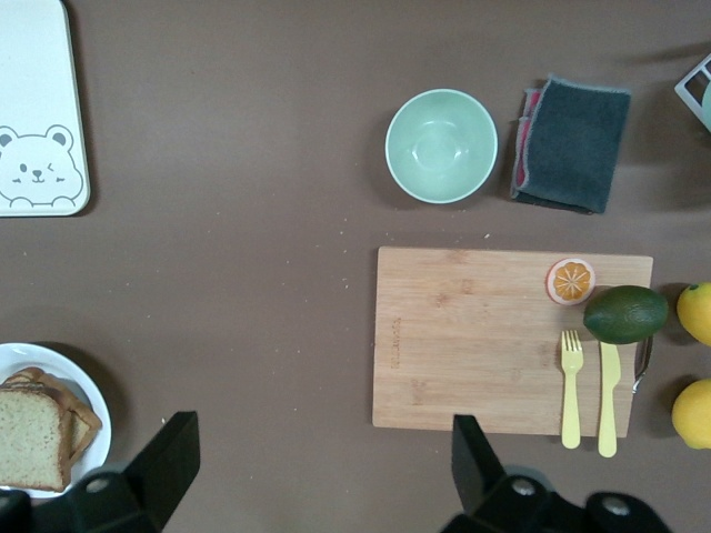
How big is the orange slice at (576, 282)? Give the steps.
Physical span: about 5.7 cm
Edge pixels: (547, 282), (594, 282)
Apparent span = 594 - 547 = 47 px
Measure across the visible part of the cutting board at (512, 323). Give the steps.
Physical span: about 23.7 cm
Edge pixels: (508, 432), (515, 251)
Apparent span = sqrt((515 - 508)^2 + (432 - 251)^2) = 181 px
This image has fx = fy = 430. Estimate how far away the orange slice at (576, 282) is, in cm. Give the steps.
Depth = focal length * physical span / apparent span = 430 * 5.7 / 47 = 52.1 cm
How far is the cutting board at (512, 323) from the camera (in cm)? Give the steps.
Depth = focal length * physical span / apparent span = 430 * 23.7 / 181 = 56.3 cm
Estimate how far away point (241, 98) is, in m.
0.519
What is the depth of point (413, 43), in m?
0.498
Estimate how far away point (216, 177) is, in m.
0.537
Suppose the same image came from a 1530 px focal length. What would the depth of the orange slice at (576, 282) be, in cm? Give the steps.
Depth = focal length * physical span / apparent span = 1530 * 5.7 / 47 = 185.6 cm
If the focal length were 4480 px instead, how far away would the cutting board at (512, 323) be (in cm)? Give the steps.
Depth = focal length * physical span / apparent span = 4480 * 23.7 / 181 = 586.6 cm
